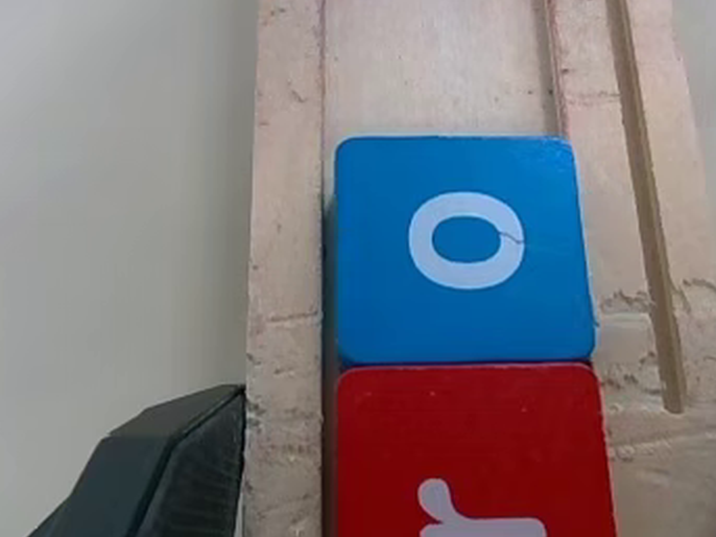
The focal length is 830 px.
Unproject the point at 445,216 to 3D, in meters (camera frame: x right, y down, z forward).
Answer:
(0.011, -0.006, 0.104)

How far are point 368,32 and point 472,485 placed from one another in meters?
0.071

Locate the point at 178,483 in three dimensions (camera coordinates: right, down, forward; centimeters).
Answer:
(-1.6, 2.0, 7.5)

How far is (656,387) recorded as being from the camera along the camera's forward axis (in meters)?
0.100

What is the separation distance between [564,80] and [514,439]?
0.186 feet

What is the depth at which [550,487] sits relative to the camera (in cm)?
8.9

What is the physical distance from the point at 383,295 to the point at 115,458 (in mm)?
37

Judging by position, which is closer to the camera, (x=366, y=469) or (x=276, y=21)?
(x=366, y=469)

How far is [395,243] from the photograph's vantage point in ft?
0.336

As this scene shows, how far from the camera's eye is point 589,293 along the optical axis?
99mm

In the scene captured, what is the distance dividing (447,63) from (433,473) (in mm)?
63

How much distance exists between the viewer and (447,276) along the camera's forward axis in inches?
3.94

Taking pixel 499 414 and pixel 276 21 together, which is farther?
pixel 276 21

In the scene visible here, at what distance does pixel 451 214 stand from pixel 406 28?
0.120 feet

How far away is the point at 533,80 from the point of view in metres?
0.122

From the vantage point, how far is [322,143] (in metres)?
0.118

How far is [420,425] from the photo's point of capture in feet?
0.301

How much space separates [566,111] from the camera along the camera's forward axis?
0.118m

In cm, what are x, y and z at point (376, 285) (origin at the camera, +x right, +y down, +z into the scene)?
(0.2, 0.2, 10.0)

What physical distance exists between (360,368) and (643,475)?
0.124 feet
